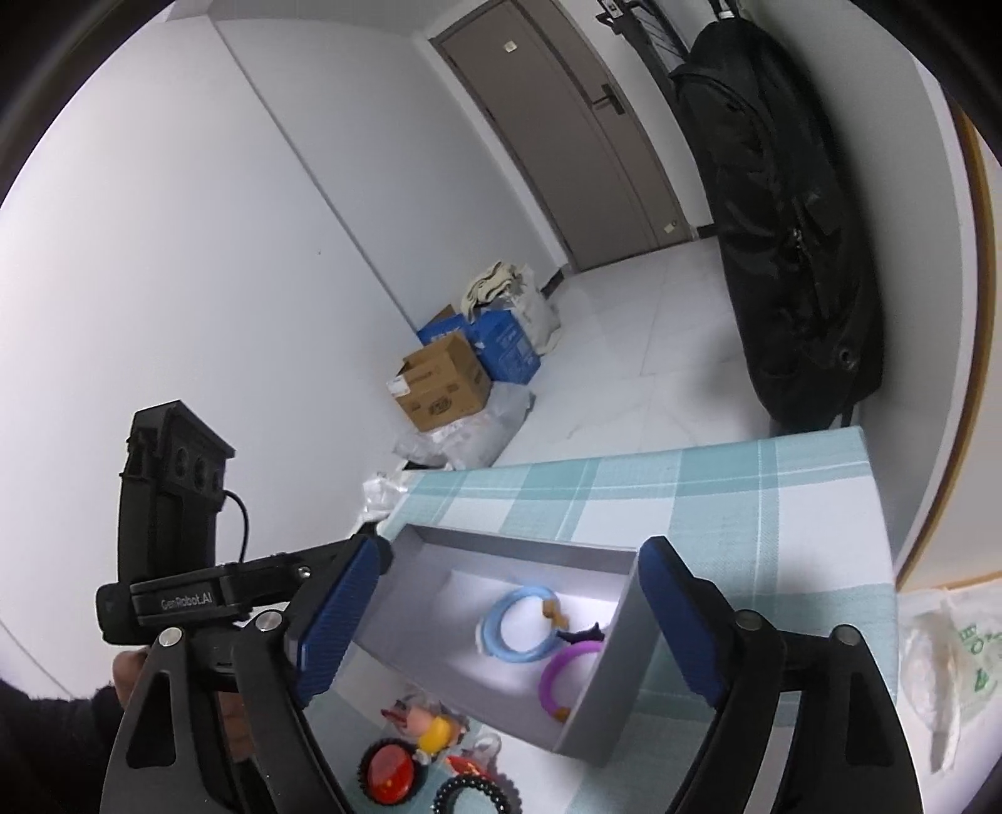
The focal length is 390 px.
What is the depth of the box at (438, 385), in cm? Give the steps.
True size ≈ 29.9 cm
Edge pixels: (401, 408), (479, 362)
Size in the image = √((479 - 401)² + (408 - 362)²) = 91 px
Distance from the camera = focal length · true size / size in the image = 390 · 29.9 / 91 = 128.1 cm
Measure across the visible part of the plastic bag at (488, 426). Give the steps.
True size ≈ 42.6 cm
Edge pixels: (423, 465), (533, 400)
Size in the image = √((533 - 423)² + (465 - 400)²) = 128 px
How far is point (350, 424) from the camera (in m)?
1.168
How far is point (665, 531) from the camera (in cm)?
23.1
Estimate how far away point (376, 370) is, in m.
1.263
